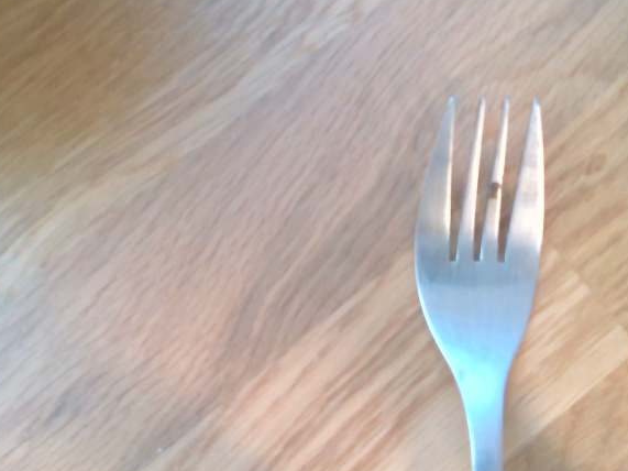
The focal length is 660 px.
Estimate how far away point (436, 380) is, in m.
0.149
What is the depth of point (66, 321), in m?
0.150
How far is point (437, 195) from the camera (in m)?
0.153
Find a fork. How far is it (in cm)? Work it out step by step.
Location: (478, 274)
Edges: (420, 302), (531, 309)
Apparent span = √((531 - 420)² + (309 - 302)²) = 111 px
Actual span ≈ 2.5 cm
Depth = focal length · actual span / apparent span = 660 · 2.5 / 111 = 14.9 cm
